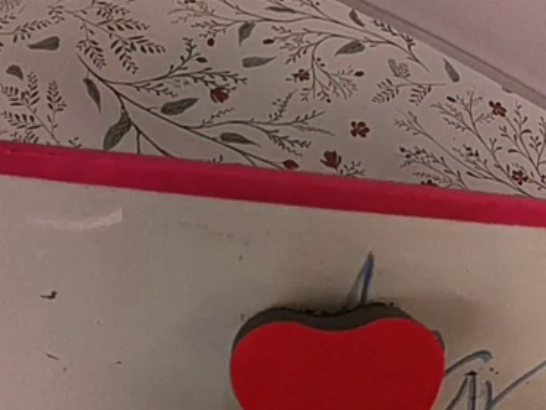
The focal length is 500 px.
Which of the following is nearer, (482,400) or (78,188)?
(78,188)

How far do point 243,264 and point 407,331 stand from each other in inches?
1.37

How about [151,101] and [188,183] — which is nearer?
[188,183]

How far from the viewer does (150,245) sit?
95 mm

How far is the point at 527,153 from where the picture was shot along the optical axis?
40.6 cm

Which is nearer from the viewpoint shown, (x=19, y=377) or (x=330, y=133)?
(x=19, y=377)

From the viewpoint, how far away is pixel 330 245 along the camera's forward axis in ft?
0.319

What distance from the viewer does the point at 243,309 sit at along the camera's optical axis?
10.2 centimetres

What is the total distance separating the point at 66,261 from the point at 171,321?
0.025 metres

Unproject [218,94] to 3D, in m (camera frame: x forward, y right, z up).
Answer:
(0.399, -0.045, 0.089)

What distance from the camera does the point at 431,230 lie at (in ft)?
0.316

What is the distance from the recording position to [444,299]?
10.2cm

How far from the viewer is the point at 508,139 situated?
41.1 cm

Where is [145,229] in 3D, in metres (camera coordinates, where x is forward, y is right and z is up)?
(0.094, -0.025, -0.005)

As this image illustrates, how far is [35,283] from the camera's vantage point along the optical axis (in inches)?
3.81

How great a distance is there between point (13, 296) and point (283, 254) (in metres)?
0.060

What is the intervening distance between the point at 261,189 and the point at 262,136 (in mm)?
295

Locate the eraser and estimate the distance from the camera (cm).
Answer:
[334,388], 8.0 cm
